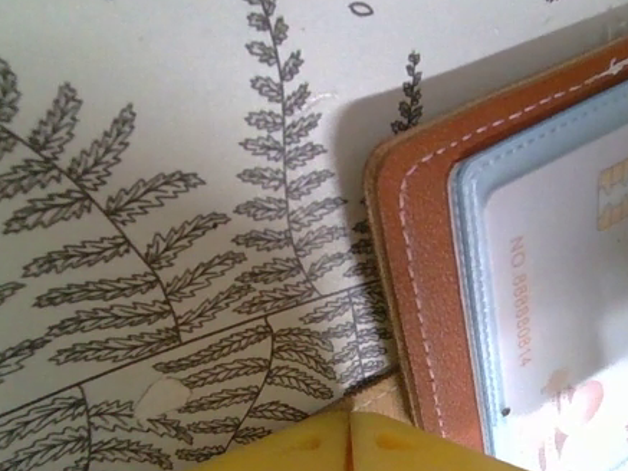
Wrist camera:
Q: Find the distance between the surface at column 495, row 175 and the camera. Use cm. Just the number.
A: 7.7
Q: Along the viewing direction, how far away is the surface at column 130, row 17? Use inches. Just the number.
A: 2.3
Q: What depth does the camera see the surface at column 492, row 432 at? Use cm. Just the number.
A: 10.1
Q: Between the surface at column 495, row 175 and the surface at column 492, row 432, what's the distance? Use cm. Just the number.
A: 5.1
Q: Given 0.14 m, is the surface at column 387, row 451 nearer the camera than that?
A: Yes.
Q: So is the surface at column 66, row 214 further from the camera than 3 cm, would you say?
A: Yes.
